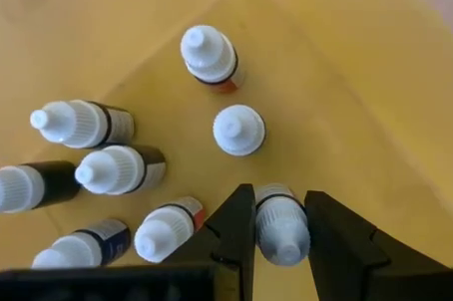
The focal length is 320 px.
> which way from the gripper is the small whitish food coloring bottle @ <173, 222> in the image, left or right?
Left
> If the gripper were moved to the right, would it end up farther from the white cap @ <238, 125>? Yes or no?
Yes
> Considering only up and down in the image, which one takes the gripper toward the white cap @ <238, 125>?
Up
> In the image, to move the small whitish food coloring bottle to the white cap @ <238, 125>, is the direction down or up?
Up
